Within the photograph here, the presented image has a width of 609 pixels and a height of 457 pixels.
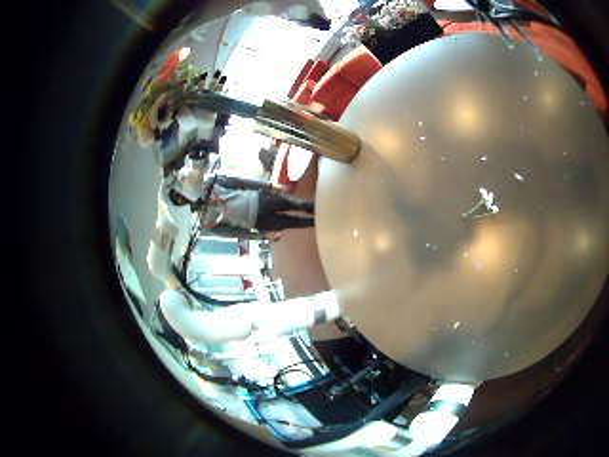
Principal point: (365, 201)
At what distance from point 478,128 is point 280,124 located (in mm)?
386

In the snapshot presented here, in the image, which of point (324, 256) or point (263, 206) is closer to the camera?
point (324, 256)

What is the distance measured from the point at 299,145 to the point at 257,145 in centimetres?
518.7

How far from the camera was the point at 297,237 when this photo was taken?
2.522 m

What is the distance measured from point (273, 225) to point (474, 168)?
1346mm

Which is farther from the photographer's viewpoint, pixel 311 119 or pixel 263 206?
pixel 263 206

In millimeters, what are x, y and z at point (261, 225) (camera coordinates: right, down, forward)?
(-867, 203, 1019)

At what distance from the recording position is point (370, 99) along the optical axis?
0.405m

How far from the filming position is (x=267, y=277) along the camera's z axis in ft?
11.951

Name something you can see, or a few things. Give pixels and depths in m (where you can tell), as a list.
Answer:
- vase [286,124]: 0.258 m
- bouquet [162,96]

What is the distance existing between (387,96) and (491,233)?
0.422 m

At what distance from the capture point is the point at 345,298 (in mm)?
361

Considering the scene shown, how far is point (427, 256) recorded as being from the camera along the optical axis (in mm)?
236

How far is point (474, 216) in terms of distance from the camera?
0.192 meters

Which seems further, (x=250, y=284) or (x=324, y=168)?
(x=250, y=284)

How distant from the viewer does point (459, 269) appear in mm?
193

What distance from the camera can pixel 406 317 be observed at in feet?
0.774

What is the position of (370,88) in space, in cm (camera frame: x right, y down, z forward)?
(1.6, -39.2, 41.6)
